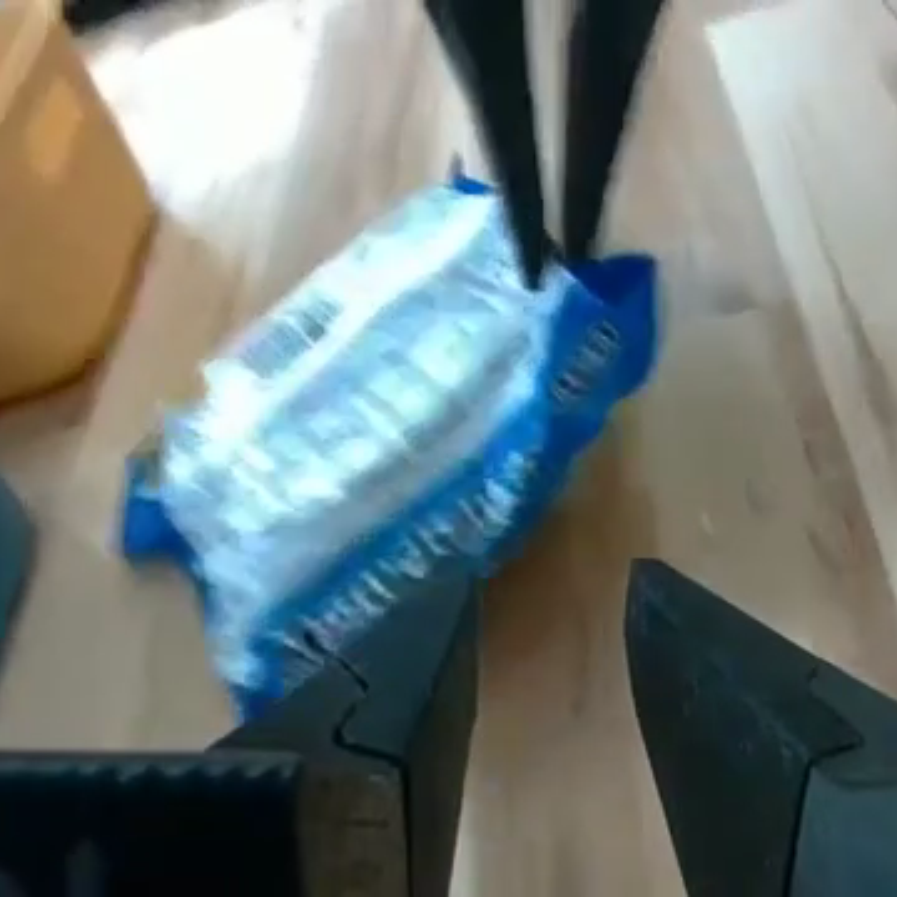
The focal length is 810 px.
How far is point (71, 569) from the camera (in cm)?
23.2
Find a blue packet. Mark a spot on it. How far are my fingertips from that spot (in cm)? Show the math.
Where the fingertips would meet: pixel (564, 597), depth ≈ 11.0 cm
Blue packet: pixel (360, 472), depth ≈ 16.2 cm
Forward = object depth - fingertip depth = 16.2 - 11.0 = 5.2 cm
Right of the fingertips ≈ -3.6 cm
Down from the fingertips ≈ -1.6 cm
Straight-line distance = sqrt(forward^2 + right^2 + down^2) = sqrt(5.2^2 + (-3.6)^2 + (-1.6)^2) = 6.5 cm
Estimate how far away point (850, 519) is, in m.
0.170
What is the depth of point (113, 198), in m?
0.297
